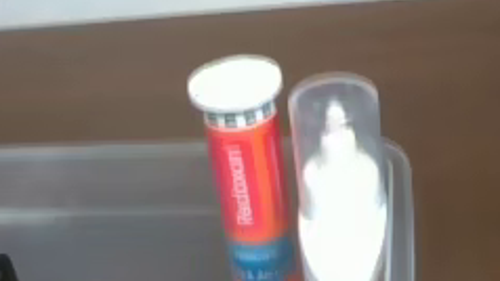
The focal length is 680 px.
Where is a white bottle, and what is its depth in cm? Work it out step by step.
Pixel: (343, 210)
Edge pixels: (303, 261), (383, 261)
Size in the image = 383 - 303 = 80 px
True size ~ 2.7 cm
Distance from the camera = focal length * true size / size in the image = 680 * 2.7 / 80 = 23.0 cm
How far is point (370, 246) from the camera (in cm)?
22.6
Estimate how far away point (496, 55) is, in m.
0.52
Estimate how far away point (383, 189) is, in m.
0.24
